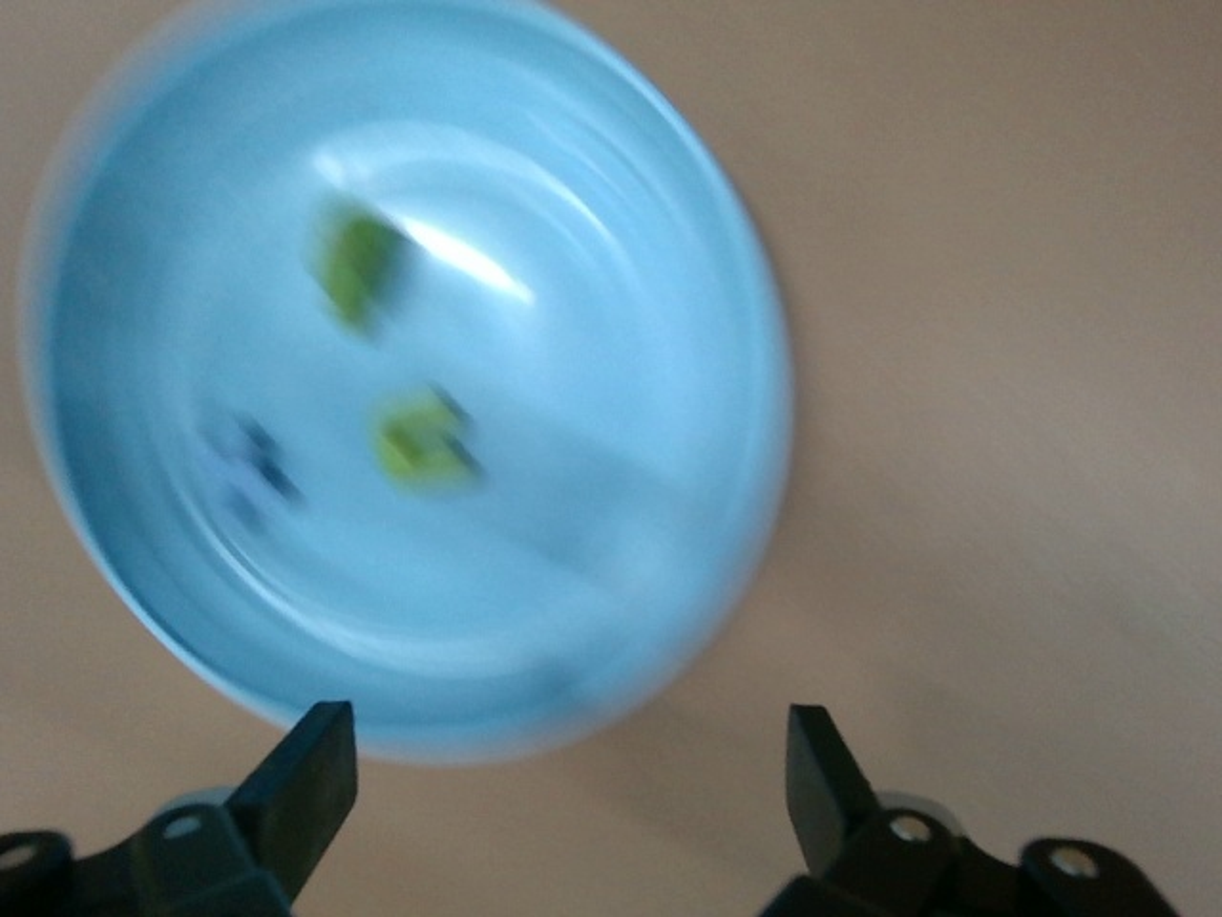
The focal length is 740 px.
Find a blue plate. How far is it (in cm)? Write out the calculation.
Pixel: (472, 511)
Endpoints: (29, 380), (787, 380)
Apparent size = 787 − 29 = 758 px
Real size ≈ 20.3 cm
Depth = focal length × real size / apparent size = 740 × 20.3 / 758 = 19.8 cm
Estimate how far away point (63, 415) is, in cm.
20.1
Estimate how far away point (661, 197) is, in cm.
18.7
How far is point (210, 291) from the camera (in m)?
0.210
